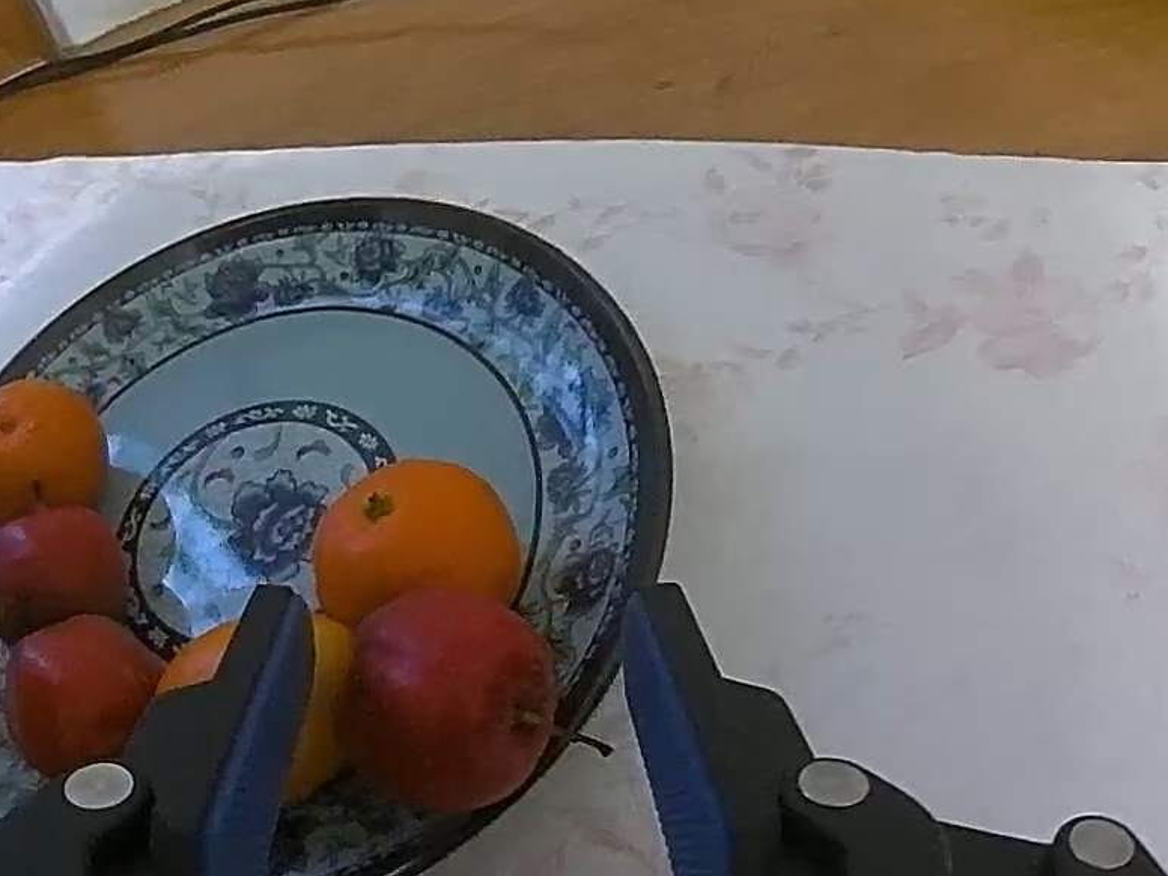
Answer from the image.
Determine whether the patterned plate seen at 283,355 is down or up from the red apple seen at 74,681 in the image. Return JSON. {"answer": "up"}
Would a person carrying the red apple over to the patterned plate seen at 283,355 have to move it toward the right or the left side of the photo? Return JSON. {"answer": "right"}
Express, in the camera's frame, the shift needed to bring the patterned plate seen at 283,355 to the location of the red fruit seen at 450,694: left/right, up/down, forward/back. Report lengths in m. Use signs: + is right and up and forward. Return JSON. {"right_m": 0.043, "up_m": -0.046, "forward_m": -0.105}
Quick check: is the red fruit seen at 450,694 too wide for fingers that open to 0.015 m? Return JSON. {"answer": true}
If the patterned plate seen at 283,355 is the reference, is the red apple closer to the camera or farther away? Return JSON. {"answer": "closer"}
